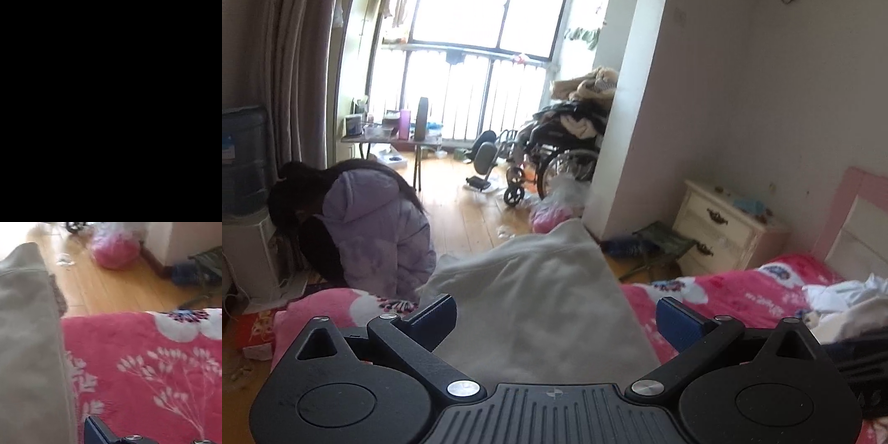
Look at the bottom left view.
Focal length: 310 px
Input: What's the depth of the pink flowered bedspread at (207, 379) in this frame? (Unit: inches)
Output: That's 21 inches.
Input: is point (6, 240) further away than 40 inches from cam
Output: yes
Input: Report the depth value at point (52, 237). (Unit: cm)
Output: Point (52, 237) sits about 188 centimeters away.
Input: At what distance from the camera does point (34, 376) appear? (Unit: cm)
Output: It's roughly 31 centimeters from the lens.
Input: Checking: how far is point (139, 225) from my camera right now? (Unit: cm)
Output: Roughly 167 centimeters.
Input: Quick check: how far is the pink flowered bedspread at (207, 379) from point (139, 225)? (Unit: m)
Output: About 1.31 meters apart.
